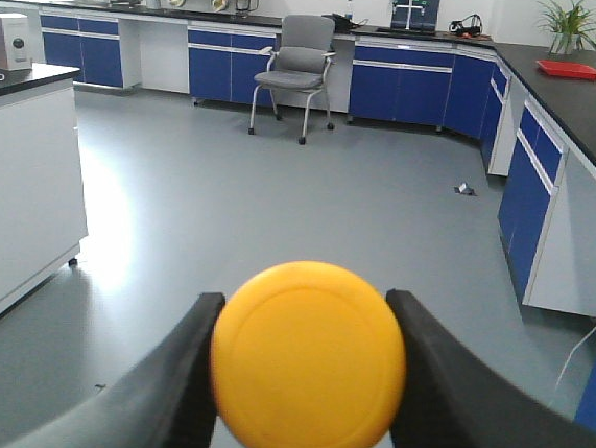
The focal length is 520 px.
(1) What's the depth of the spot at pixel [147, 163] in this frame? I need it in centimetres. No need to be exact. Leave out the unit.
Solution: 330
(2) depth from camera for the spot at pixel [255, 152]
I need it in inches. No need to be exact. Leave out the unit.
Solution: 142
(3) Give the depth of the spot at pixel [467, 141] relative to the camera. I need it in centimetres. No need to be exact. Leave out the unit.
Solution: 414
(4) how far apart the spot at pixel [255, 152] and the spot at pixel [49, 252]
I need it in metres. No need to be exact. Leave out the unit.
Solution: 1.85
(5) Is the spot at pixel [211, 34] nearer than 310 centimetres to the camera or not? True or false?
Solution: false
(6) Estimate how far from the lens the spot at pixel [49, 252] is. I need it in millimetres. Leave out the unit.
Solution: 1983
